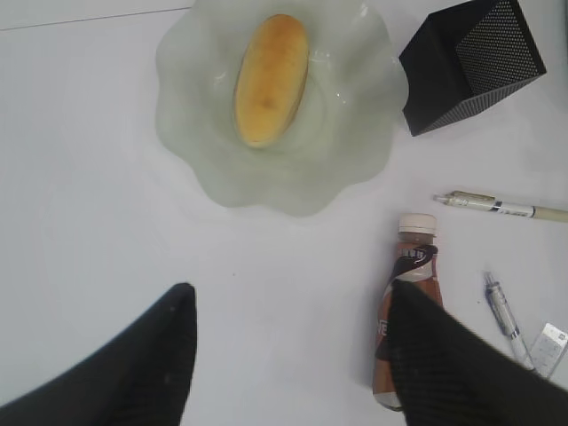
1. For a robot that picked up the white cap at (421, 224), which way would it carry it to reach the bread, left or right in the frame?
Left
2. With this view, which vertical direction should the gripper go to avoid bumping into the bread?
Down
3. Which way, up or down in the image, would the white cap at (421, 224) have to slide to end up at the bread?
Up
